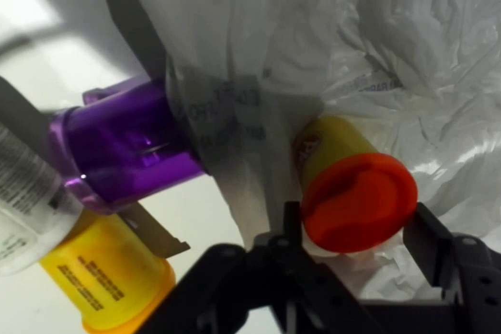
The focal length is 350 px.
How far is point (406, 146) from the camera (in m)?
0.212
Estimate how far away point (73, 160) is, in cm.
13.1
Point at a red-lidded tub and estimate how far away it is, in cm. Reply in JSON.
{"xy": [349, 187], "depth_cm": 14.3}
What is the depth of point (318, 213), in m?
0.145
